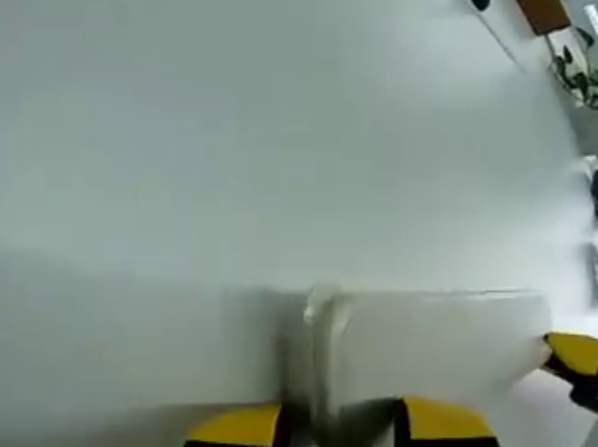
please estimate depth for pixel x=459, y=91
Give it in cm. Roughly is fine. 28
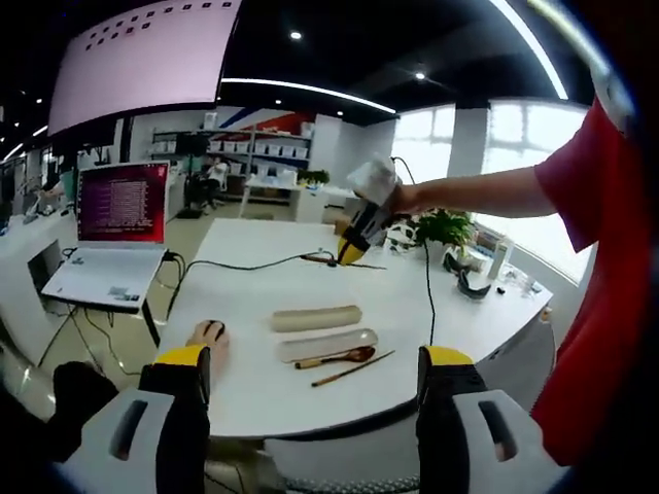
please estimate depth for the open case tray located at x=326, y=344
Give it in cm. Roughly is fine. 47
